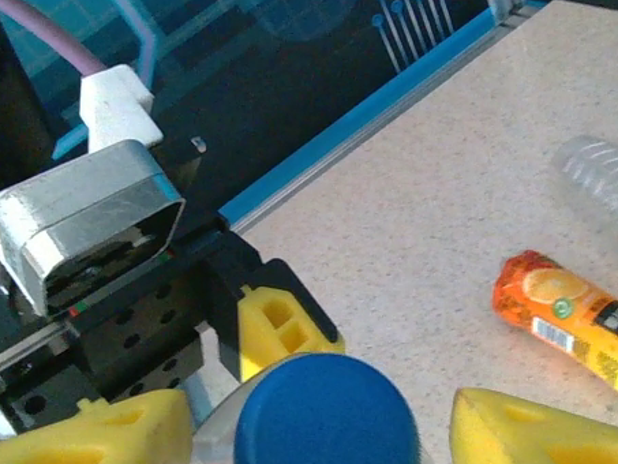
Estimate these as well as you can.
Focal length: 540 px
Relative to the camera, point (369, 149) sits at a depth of 73 cm.
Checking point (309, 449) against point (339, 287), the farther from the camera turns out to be point (339, 287).
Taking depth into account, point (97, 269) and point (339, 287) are 45 cm apart.
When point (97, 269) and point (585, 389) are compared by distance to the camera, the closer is point (97, 269).
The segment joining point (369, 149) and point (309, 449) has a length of 68 cm.
